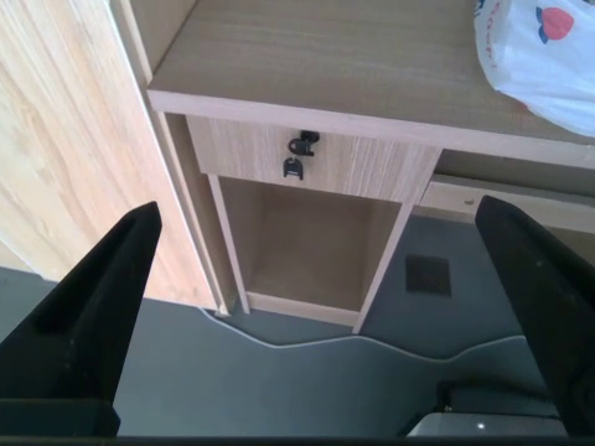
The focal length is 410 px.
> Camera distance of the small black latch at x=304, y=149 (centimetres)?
46.3 centimeters
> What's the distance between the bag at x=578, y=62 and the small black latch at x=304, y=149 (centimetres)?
25.6 centimeters
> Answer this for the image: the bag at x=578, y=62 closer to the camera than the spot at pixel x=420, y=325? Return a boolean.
true
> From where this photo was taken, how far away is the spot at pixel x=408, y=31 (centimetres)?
50.6 centimeters
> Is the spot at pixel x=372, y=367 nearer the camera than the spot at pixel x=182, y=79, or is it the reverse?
the spot at pixel x=182, y=79
